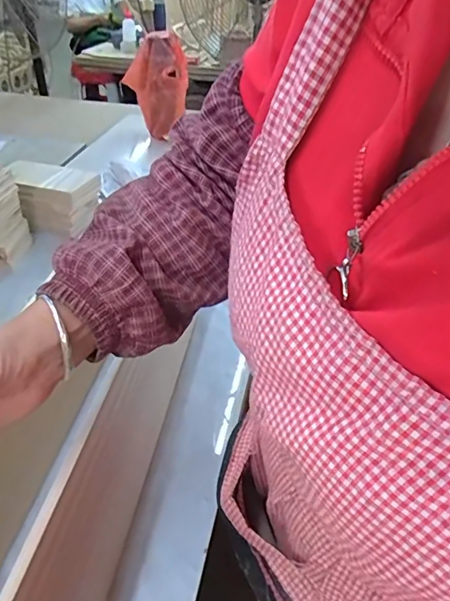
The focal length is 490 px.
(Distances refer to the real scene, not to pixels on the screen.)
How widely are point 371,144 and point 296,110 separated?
51mm

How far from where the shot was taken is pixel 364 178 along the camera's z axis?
178 millimetres

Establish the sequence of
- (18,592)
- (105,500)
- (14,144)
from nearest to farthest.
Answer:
(18,592) → (105,500) → (14,144)

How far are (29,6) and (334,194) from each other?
238.1 centimetres

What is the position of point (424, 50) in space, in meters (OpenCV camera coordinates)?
(0.070, -0.088, 0.172)

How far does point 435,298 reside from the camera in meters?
0.150

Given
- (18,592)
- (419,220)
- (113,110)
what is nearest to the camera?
(419,220)

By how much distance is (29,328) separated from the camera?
30.2cm

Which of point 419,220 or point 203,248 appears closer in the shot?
point 419,220

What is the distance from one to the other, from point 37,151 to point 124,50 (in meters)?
1.348

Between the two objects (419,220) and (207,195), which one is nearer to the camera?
(419,220)

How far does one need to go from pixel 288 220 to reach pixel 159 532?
1.354 ft

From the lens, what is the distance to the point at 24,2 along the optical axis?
2040 millimetres

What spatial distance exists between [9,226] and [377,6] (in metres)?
0.805

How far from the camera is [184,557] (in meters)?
0.491

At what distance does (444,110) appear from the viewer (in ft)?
0.593

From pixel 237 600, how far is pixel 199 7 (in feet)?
8.419

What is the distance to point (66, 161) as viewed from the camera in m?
1.349

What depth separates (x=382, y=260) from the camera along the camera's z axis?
16.4cm

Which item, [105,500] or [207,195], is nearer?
[207,195]

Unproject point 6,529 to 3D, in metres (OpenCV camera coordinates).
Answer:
(-0.219, 0.229, 0.496)

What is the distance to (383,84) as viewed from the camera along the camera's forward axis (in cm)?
20.1

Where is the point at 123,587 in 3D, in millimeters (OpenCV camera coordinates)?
(-95, 267, 460)
